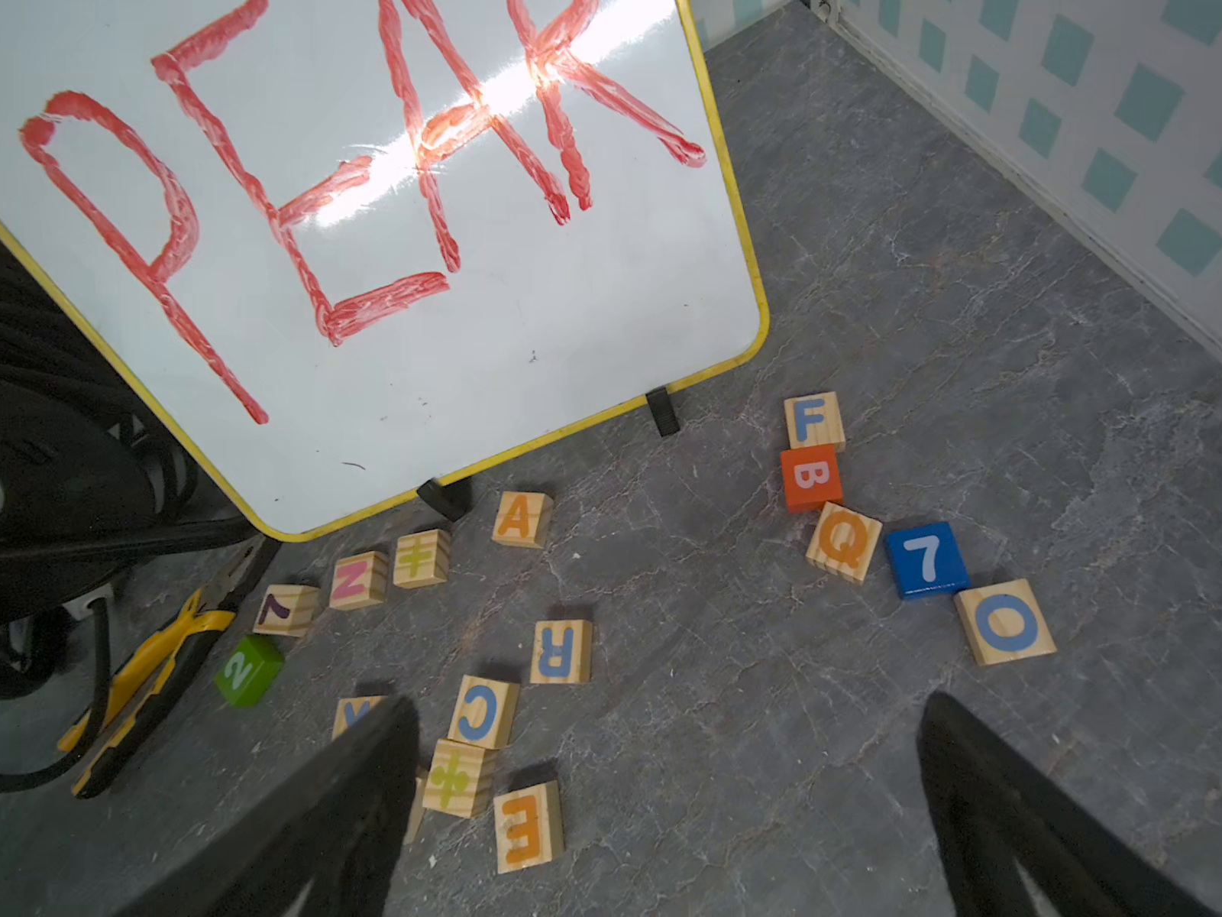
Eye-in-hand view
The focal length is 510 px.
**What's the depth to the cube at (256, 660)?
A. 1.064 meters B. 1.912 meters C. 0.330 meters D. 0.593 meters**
C

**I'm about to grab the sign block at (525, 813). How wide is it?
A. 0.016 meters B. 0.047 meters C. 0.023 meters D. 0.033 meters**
D

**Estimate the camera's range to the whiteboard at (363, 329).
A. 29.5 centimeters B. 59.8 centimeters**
A

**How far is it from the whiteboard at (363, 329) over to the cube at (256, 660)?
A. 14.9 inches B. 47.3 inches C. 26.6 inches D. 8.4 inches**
D

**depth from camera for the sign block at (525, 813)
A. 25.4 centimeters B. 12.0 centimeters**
A

